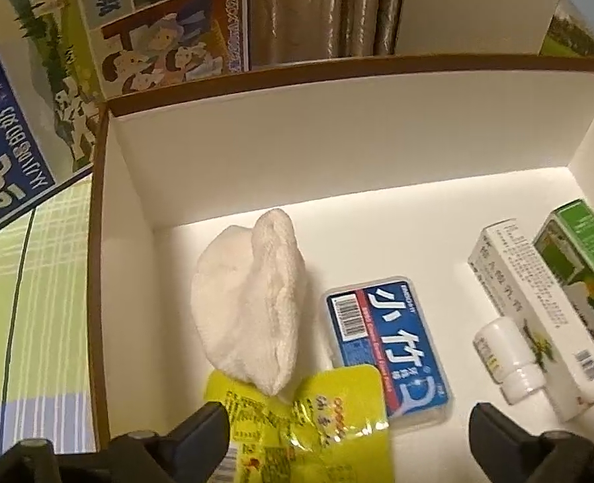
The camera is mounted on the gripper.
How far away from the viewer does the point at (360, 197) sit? 13.7 inches.
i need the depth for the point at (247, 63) 15.7 inches.
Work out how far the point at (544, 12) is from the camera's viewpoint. 25.9 inches.
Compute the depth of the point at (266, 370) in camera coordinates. 8.4 inches.
